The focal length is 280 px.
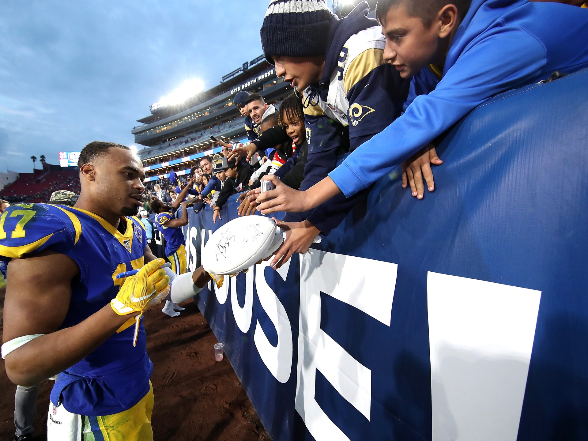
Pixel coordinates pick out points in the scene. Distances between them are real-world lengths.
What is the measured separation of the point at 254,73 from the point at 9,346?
160 feet

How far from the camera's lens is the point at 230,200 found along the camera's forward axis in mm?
3228

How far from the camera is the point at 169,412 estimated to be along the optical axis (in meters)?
2.98

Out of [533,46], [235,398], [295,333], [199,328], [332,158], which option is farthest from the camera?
[199,328]

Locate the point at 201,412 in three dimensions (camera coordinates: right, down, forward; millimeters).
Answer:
(-909, 1916, 2934)

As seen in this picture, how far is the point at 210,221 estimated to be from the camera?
425 centimetres

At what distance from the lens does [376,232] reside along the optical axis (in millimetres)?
1215

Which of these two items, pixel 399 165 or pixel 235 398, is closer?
pixel 399 165

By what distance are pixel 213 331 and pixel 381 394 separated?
12.9ft

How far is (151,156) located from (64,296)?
57542mm

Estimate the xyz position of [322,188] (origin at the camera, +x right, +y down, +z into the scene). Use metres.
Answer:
(0.11, -0.12, 1.04)

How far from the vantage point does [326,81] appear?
137cm

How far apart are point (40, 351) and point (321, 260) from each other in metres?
1.28

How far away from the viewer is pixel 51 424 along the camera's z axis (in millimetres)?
1622

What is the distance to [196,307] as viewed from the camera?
6009 millimetres

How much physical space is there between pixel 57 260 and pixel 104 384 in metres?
0.76

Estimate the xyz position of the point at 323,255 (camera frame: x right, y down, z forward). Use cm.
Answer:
(18, 20, 163)

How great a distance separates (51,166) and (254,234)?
2965 inches

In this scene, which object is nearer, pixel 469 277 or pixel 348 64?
pixel 469 277

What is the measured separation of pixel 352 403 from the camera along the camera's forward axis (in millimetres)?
1343

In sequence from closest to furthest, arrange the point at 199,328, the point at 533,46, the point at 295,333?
the point at 533,46 → the point at 295,333 → the point at 199,328

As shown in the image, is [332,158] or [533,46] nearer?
[533,46]

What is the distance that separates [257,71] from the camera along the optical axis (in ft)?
142
